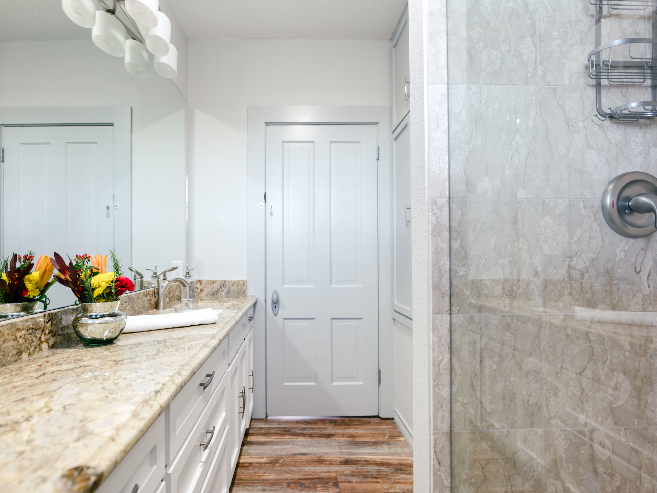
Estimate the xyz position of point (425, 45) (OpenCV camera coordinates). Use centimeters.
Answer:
(28, -59, 103)

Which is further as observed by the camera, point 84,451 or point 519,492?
point 519,492

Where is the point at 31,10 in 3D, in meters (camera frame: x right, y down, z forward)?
(-0.84, -0.67, 0.96)

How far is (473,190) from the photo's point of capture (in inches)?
36.5

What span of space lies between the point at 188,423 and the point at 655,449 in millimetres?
988

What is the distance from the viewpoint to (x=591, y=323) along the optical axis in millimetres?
660

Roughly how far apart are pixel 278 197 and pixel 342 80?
3.12ft

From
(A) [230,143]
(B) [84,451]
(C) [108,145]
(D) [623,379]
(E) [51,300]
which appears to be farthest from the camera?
(A) [230,143]

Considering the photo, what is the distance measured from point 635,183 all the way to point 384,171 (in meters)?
1.93

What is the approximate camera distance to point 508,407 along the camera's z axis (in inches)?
33.3

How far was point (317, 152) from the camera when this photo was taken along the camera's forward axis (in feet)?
8.14

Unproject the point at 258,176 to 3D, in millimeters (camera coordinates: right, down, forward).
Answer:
(-501, -498, 2443)

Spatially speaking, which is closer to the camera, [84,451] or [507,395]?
[84,451]

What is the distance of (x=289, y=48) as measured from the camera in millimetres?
2467

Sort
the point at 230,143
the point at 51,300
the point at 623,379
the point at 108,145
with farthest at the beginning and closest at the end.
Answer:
the point at 230,143
the point at 108,145
the point at 51,300
the point at 623,379

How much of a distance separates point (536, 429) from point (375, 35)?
8.26ft

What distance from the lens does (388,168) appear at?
2.48 metres

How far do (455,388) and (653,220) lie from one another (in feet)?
2.06

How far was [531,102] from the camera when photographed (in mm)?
765

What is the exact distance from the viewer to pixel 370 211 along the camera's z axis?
2489mm

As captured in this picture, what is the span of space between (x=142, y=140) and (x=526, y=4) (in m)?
1.55

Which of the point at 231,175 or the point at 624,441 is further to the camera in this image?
the point at 231,175

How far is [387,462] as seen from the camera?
6.26 ft
